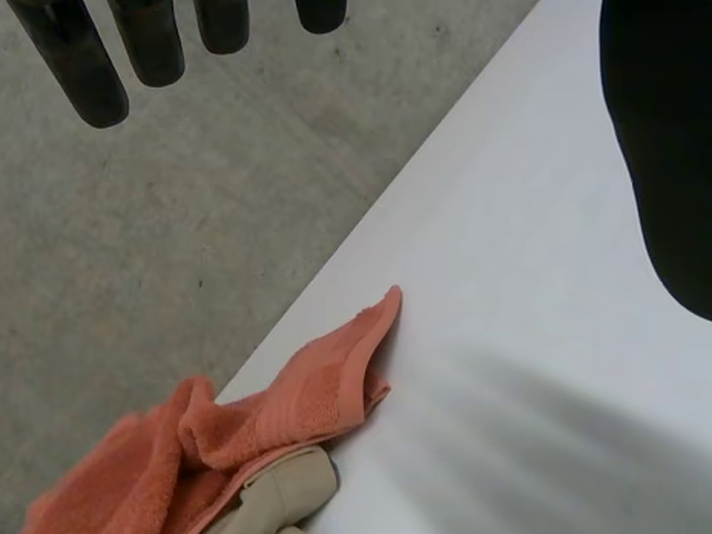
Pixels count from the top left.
Q1. Give the depth of point [249, 243] relative to the camera. Reply in plain English.
A1. It's 695mm away.

Q2. Find the depth of point [249, 278]. Reply in plain English.
A2. Point [249, 278] sits about 700mm away.

Q3. Where along the depth axis is point [626, 530], counting from the camera? Reply in plain English.
A3. Roughly 223mm from the viewpoint.

Q4. I'd like to know how much farther point [210, 100] is than point [622, 220] from where the camera is. Reply in plain English.
A4. My estimate is 318mm.

Q5. Point [303, 140] — depth? Reply in plain English.
A5. Depth: 702mm.

Q6. what is distance of point [683, 533] to the camera
Reply in plain English.
A6. 207mm or so.

